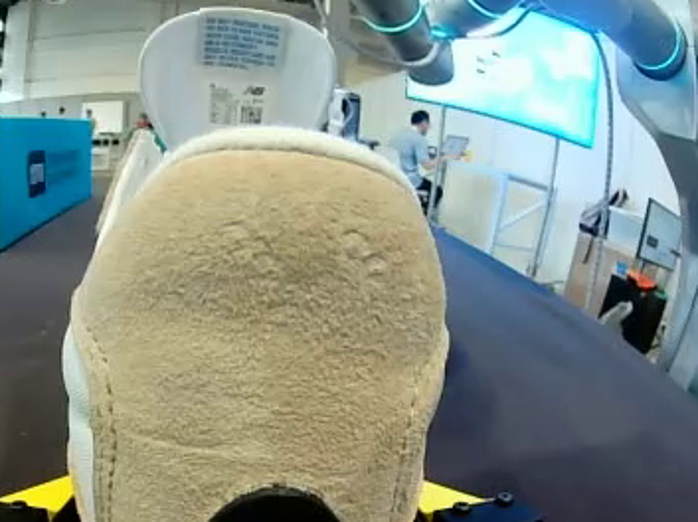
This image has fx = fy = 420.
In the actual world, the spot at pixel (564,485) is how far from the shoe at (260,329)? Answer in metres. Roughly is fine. About 0.19 metres apart.
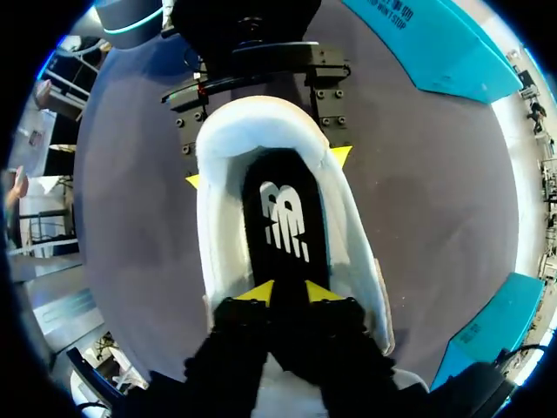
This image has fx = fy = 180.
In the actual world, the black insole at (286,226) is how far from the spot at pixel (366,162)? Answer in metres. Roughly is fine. About 0.11 metres apart.
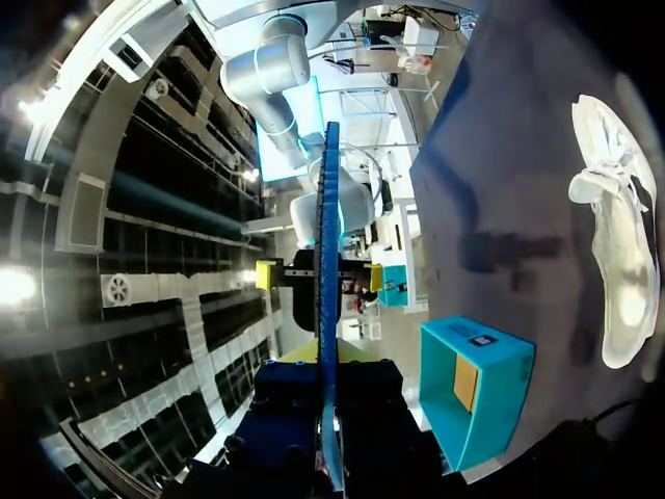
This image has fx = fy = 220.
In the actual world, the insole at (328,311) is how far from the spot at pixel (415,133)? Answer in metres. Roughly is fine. About 3.10 metres apart.
